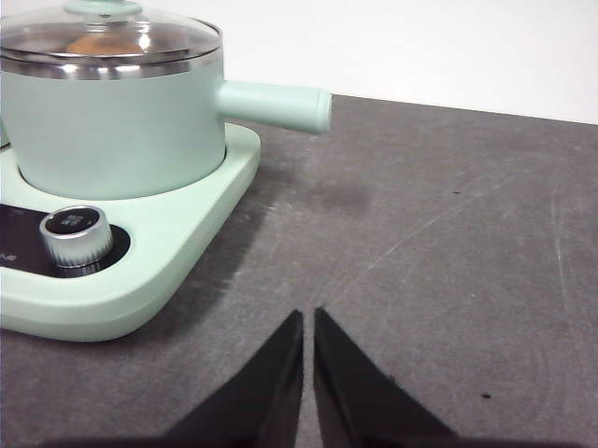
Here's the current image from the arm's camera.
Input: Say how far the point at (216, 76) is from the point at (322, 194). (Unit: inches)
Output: approx. 6.5 inches
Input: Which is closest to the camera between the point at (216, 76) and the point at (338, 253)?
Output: the point at (216, 76)
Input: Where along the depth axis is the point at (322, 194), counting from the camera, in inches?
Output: approx. 16.4 inches
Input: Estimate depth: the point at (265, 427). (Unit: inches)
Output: approx. 2.8 inches
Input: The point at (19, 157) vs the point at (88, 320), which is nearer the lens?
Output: the point at (88, 320)
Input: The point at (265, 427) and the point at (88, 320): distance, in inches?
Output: approx. 6.8 inches
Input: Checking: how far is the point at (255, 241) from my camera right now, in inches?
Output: approx. 13.6 inches
